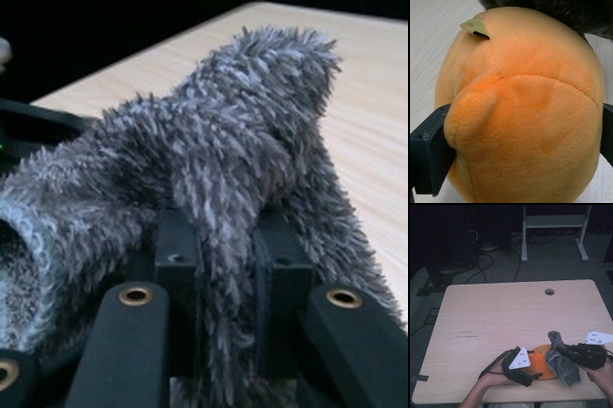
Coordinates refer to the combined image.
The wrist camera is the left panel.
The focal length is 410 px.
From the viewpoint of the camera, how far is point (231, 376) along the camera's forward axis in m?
0.079

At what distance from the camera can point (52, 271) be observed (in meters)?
0.079

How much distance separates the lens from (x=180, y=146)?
0.084 metres

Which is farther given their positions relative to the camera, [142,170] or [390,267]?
[390,267]

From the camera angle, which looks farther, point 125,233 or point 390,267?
point 390,267

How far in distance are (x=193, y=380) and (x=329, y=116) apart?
1.168 feet

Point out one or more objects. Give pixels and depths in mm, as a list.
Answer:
- cloth (219, 172): 83 mm

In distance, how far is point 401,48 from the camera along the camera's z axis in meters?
0.476

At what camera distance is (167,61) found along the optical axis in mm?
570

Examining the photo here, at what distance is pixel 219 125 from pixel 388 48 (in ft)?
1.566

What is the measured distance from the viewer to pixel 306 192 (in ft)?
0.324

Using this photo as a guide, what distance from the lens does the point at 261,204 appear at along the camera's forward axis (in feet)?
0.289

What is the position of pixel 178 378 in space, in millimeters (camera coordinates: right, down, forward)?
(-5, 34, 80)

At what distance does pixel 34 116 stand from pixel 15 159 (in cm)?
2.4

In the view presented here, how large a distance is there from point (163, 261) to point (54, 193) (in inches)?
1.21

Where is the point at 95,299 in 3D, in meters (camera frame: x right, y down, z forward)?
(-0.023, 0.020, 0.086)

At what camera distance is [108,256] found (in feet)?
0.276

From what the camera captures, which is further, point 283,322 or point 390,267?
point 390,267
